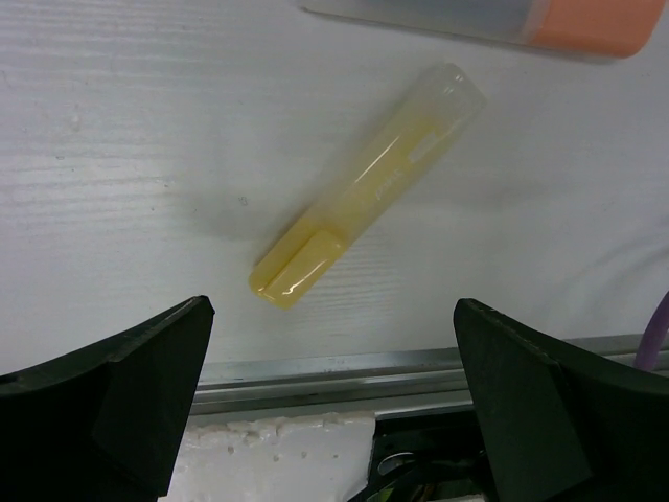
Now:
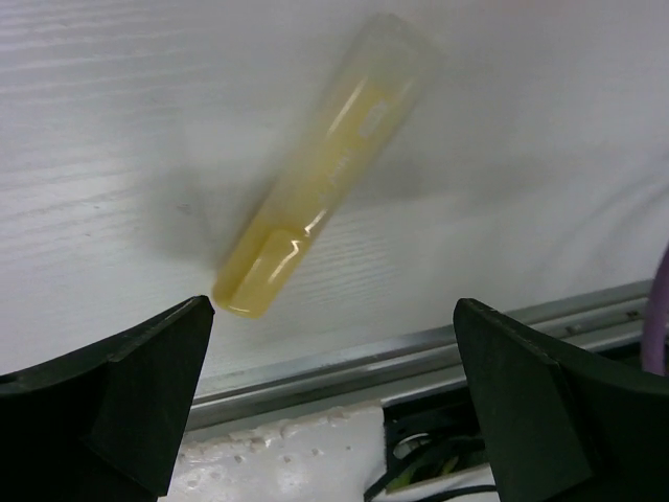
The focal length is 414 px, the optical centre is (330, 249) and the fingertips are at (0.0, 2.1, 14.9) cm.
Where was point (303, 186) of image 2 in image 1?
[351, 196]
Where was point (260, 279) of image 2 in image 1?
[297, 273]
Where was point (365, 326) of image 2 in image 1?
[372, 336]
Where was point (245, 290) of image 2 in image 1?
[282, 280]
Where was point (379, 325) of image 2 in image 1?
[384, 337]
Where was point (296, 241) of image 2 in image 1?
[335, 243]
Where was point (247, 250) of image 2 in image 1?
[289, 245]
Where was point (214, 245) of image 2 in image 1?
[258, 238]
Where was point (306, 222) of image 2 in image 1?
[348, 227]
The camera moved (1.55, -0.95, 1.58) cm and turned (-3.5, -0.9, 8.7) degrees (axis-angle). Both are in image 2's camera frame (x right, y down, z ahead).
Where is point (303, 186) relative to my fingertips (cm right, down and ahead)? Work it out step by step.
In image 1: (351, 196)
Lens distortion: small
Corrected for the turn = (351, 196) rotated by (3.5, 0.9, -8.7) degrees = (347, 167)
Parallax in x = 347 - 303 = 44 px
Pixels from centre = 347 - 330 = 17 px
Depth = (focal length · move right - pixels from centre · move ahead) / parallax = (414 · 1.55 - 17 · 1.58) / 44 = (641.7 - 26.86) / 44 = 614.84 / 44 = 14.0 cm
Right of the camera = (x - centre x) · depth / focal length = (303 - 330) · 14.0 / 414 = -0.9 cm
Down from the camera = (y - centre y) · depth / focal length = (186 - 249) · 14.0 / 414 = -2.1 cm
From the fingertips = (right, down, depth) - fingertips = (-0.9, -2.1, 14.0) - (0.0, 2.1, 14.9) = (-0.9, -4.2, -0.9) cm
Between the fingers? no
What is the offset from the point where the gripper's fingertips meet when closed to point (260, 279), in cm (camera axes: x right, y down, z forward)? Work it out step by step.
In image 1: (297, 273)
Lens distortion: small
Corrected for the turn = (297, 273) rotated by (3.5, 0.9, -8.7) degrees = (306, 252)
Parallax in x = 306 - 260 = 46 px
Pixels from centre = 306 - 330 = -24 px
Depth = (focal length · move right - pixels from centre · move ahead) / parallax = (414 · 1.55 - (-24) · 1.58) / 46 = (641.7 - (-37.92)) / 46 = 679.62 / 46 = 14.8 cm
Right of the camera = (x - centre x) · depth / focal length = (260 - 330) · 14.8 / 414 = -2.5 cm
Down from the camera = (y - centre y) · depth / focal length = (279 - 249) · 14.8 / 414 = 1.1 cm
From the fingertips = (right, down, depth) - fingertips = (-2.5, 1.1, 14.8) - (0.0, 2.1, 14.9) = (-2.5, -1.0, -0.1) cm
Between the fingers? maybe
